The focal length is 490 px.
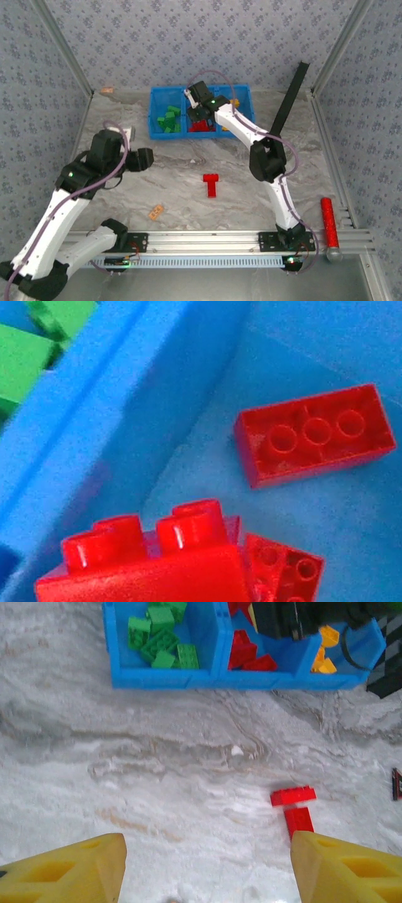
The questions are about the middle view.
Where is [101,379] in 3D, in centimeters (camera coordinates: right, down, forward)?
(-2.4, -1.7, 11.9)

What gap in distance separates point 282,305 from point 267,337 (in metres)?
0.024

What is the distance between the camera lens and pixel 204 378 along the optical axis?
0.655 ft

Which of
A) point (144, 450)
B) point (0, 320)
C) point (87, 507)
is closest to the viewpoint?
point (87, 507)

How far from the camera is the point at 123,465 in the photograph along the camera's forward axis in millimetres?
142

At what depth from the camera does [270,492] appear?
22.8cm

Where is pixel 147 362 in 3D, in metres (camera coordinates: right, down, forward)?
(-0.013, -0.022, 0.122)

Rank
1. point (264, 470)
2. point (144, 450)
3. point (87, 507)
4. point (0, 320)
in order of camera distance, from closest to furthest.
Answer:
point (87, 507), point (144, 450), point (264, 470), point (0, 320)

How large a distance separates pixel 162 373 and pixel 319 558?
0.110 meters

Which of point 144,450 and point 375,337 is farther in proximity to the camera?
point 375,337

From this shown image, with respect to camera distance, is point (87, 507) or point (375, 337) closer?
point (87, 507)

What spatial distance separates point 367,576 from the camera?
22.0cm

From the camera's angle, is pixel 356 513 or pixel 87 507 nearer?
pixel 87 507

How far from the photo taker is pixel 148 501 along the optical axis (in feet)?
0.723

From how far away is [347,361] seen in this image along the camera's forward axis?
9.48 inches

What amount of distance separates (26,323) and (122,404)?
15.3cm

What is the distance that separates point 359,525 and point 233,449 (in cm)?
6.9

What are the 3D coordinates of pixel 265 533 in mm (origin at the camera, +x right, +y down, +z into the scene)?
(30, 38, 222)

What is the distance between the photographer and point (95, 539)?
2.87 inches

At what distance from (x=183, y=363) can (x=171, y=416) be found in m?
0.028

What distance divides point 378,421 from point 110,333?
5.56 inches

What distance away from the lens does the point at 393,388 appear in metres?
0.241

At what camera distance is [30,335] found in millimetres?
207
